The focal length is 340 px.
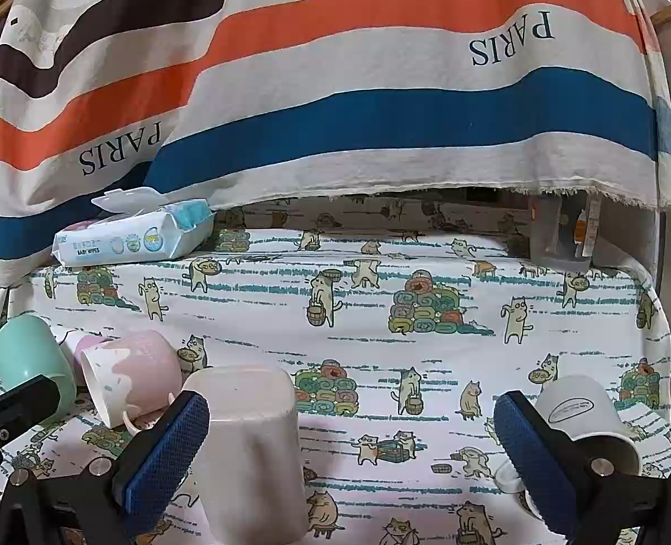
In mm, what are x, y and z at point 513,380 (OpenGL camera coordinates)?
(192, -114, -320)

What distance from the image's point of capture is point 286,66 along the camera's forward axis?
1.106ft

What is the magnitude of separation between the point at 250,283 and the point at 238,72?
0.816 feet

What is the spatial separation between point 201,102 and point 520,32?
36.1 centimetres

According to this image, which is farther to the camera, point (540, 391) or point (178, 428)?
point (540, 391)

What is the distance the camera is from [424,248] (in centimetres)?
39.7

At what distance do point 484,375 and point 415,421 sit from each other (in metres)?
0.090

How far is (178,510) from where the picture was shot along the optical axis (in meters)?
0.181

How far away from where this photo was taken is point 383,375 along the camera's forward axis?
1.117ft

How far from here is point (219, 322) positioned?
34.6 cm

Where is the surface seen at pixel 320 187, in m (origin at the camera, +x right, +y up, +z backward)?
(-0.016, 0.091, -0.359)

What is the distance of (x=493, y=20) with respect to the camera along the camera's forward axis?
0.909 feet

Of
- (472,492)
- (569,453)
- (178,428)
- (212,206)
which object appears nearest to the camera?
(569,453)

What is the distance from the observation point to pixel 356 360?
1.113 feet

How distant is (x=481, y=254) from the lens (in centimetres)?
38.3

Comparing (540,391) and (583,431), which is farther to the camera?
(540,391)

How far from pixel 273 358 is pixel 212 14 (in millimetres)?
474
